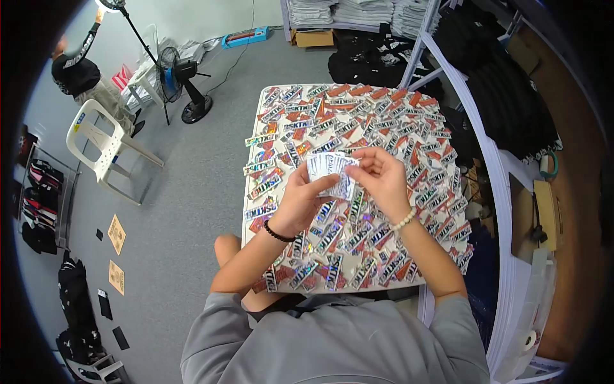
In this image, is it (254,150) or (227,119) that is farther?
(227,119)

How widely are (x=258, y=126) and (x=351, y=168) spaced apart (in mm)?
339

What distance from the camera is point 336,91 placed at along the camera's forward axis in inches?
20.90

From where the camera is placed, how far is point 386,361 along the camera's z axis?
146 millimetres

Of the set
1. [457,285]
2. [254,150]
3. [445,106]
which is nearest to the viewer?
[457,285]

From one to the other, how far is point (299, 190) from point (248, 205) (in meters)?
0.225

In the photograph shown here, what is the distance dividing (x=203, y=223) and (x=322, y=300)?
81.4 centimetres

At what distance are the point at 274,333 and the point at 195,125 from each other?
1.406m

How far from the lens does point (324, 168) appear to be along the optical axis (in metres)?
0.307

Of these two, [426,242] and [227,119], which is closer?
[426,242]

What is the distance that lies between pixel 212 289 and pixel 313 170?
0.942 ft

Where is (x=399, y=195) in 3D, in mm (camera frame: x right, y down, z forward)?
(123, -10, 266)

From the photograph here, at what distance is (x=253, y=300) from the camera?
0.471 m

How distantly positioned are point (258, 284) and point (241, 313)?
0.120 m

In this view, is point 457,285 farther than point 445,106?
No

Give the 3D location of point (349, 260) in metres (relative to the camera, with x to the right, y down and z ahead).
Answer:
(0.079, 0.131, 0.417)

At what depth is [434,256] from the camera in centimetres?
27.1

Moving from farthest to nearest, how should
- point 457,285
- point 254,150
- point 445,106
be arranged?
point 445,106 → point 254,150 → point 457,285

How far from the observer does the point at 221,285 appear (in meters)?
0.298

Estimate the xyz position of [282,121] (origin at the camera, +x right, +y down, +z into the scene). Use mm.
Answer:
(-86, -222, 507)

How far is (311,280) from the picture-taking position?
0.405 meters

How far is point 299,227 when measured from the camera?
29.8 centimetres

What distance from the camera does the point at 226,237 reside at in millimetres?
486
